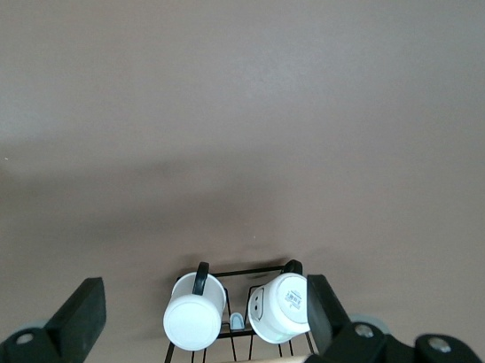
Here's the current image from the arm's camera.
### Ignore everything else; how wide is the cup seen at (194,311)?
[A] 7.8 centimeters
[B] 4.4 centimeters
[A]

